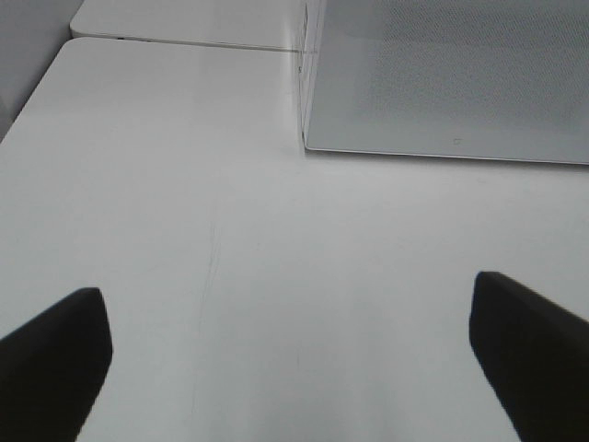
What's the straight distance from the spot at pixel (35, 388) over to the spot at pixel (577, 214) (millimetres)? Roughly is fine. Don't use digits.
Five hundred forty-eight millimetres.
Guess how far the spot at pixel (77, 108) is from the lens. Report lengths in millimetres. Roughly is fine. Don't use digits.
Five hundred sixty millimetres.
What's the length of the vector from the spot at pixel (77, 108) to the spot at pixel (270, 28) (millimetres)? Roughly is fine. Don't use digits.
Three hundred twenty-six millimetres.
Which is the far one, the spot at pixel (237, 132) or the spot at pixel (270, 28)?
The spot at pixel (270, 28).
